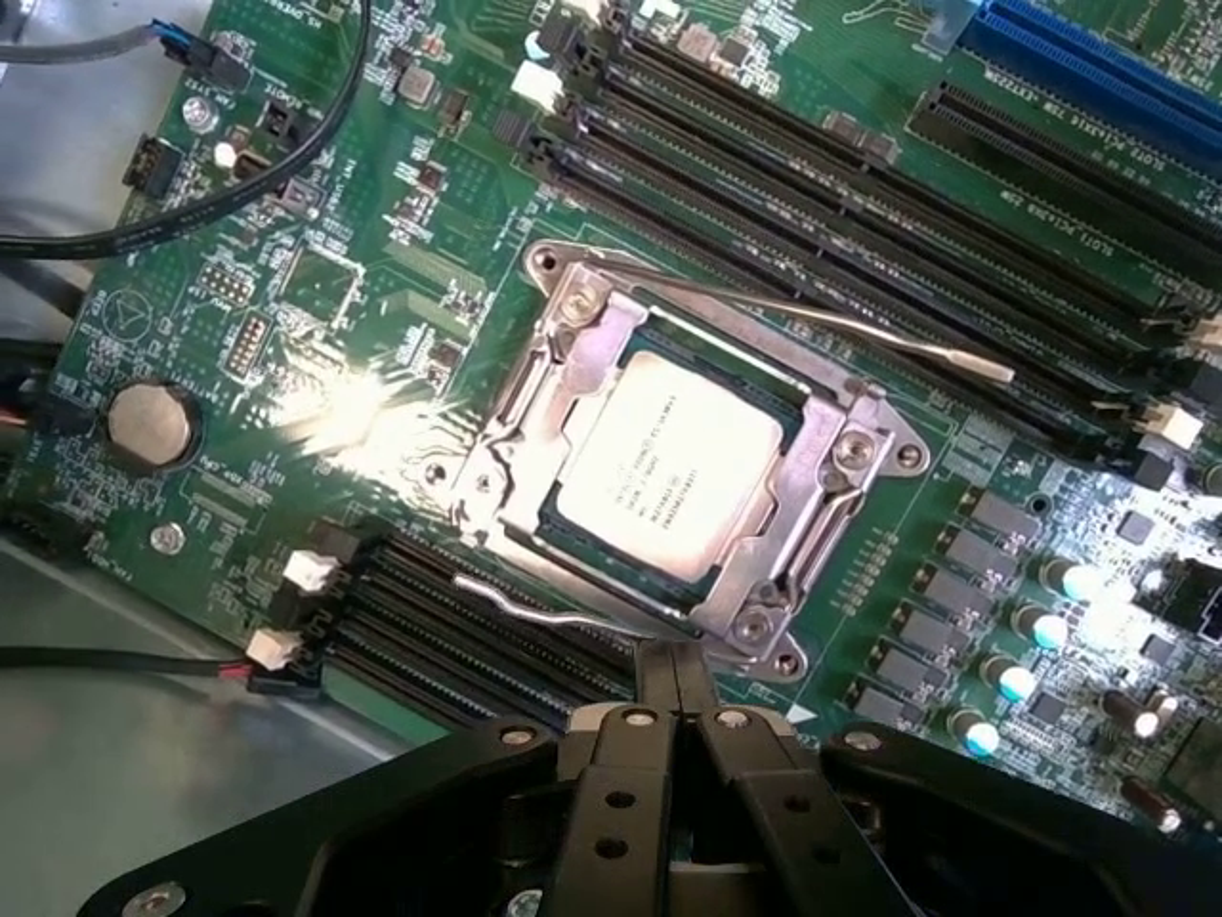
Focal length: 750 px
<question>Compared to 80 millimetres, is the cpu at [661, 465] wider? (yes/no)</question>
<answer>No.</answer>
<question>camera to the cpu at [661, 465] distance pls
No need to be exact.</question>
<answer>165 millimetres.</answer>
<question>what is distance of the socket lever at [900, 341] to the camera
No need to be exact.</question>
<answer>165 millimetres.</answer>
